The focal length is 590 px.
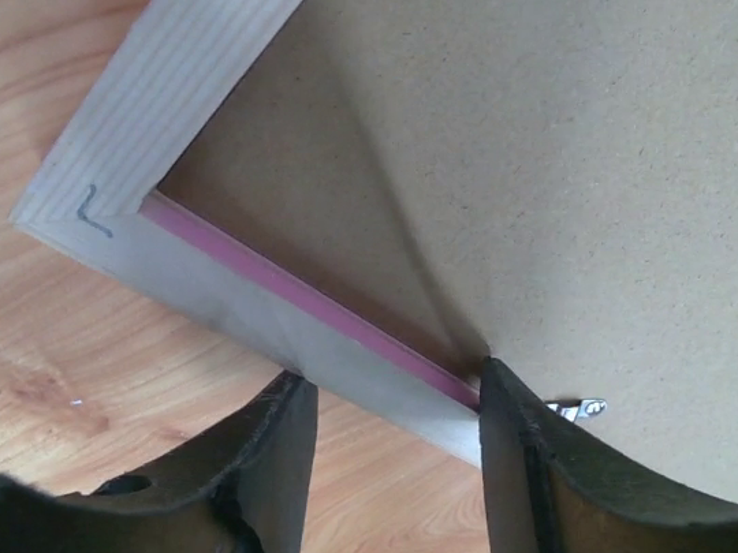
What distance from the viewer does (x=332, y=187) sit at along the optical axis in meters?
0.125

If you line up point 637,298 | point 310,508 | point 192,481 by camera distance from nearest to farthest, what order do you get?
1. point 192,481
2. point 637,298
3. point 310,508

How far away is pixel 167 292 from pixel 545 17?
9.4cm

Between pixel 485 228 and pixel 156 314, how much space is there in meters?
0.078

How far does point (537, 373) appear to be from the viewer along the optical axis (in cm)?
16.5

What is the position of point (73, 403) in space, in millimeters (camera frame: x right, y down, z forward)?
(-74, 32, 151)

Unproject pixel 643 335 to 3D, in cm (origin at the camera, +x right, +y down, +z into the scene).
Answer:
(7.7, 1.6, 16.1)

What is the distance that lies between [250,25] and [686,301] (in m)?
0.128

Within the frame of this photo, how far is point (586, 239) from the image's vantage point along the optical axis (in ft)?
0.458

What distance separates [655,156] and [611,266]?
3.0 centimetres

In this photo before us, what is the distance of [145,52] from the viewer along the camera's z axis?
10.2 cm

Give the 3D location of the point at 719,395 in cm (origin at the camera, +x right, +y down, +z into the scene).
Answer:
(11.2, 3.8, 18.0)

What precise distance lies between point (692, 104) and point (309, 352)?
10.2cm

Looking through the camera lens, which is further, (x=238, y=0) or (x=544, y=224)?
(x=544, y=224)

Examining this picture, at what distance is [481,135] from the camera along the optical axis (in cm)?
12.1

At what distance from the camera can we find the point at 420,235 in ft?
0.439

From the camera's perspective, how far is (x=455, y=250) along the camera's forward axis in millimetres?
137

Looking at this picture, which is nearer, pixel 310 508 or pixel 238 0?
pixel 238 0

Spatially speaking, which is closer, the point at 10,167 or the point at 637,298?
the point at 10,167

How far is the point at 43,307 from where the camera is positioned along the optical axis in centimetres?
13.4

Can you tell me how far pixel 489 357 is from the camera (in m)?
0.145

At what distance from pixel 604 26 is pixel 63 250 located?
0.114 m

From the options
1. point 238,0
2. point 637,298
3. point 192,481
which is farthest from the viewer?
point 637,298
